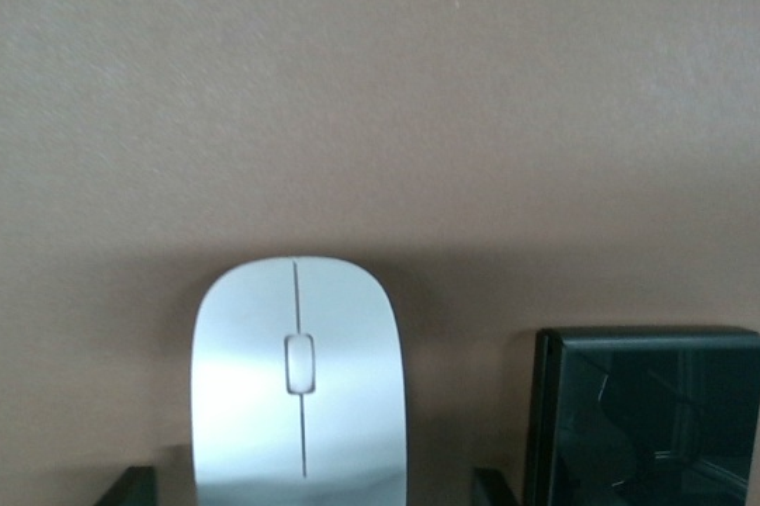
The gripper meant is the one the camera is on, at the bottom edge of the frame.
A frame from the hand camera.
Compute the lateral displacement of the mouse from the center of the fingertips. (Unit: inches)
-> 0.1 in to the left
Need depth of the mouse from the camera.
[1] 5.6 in
[2] 9.3 in
-> 1
